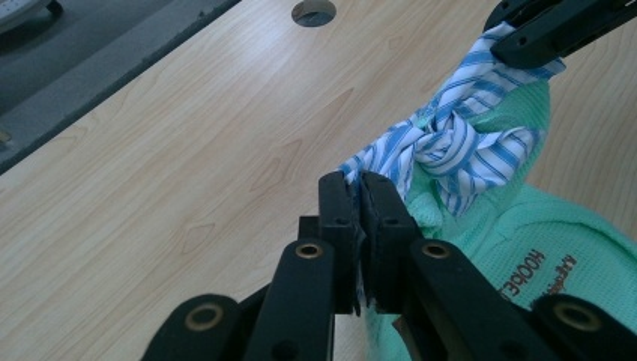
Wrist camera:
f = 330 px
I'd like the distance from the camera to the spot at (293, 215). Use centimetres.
24.9 cm
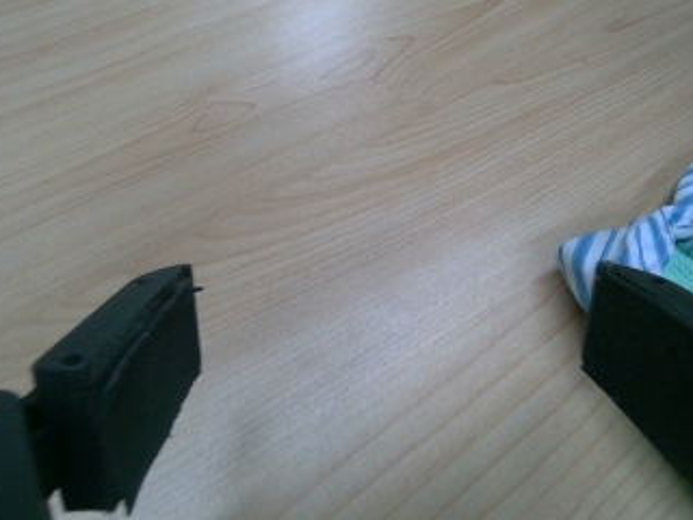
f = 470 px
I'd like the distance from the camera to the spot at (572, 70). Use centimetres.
25.3 cm
